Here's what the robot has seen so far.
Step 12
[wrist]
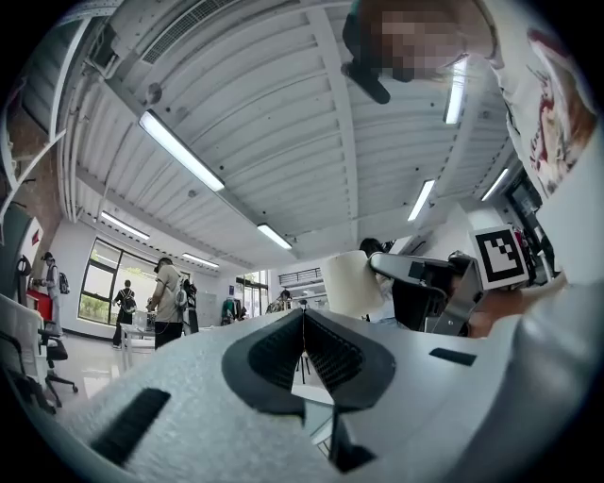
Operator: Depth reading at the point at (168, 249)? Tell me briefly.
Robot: Looks like 3.41 meters.
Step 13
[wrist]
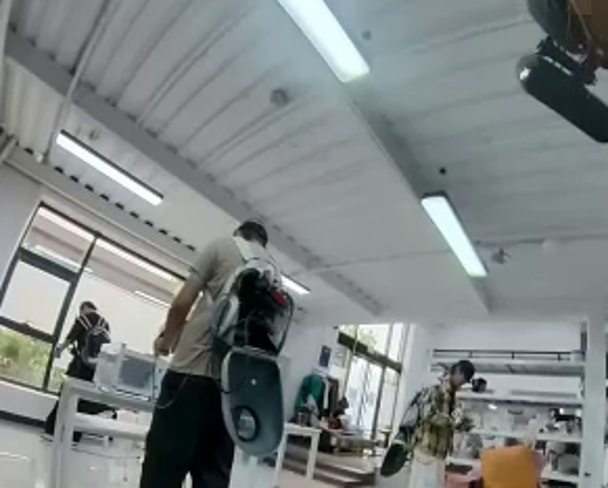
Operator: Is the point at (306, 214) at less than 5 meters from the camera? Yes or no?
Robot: yes
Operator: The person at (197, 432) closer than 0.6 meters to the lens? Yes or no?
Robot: no
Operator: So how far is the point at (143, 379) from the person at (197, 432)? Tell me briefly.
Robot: approx 0.82 meters
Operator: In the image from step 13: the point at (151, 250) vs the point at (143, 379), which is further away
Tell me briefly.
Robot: The point at (151, 250) is further away.
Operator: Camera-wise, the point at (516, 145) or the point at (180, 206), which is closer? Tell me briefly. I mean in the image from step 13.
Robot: The point at (516, 145) is the nearer one.
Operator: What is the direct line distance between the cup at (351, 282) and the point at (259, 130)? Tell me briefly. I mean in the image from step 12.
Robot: Looks like 1.86 meters.
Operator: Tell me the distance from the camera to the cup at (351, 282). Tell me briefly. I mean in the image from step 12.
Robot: Maybe 0.20 meters.
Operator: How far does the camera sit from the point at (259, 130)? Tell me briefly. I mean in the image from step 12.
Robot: Looks like 1.37 meters.
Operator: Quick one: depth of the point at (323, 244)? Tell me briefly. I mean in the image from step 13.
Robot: The camera is 3.98 meters from the point at (323, 244).
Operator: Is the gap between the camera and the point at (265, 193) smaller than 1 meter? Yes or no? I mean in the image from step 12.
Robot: no
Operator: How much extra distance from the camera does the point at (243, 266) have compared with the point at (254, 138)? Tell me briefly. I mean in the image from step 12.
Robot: Roughly 3.27 meters.
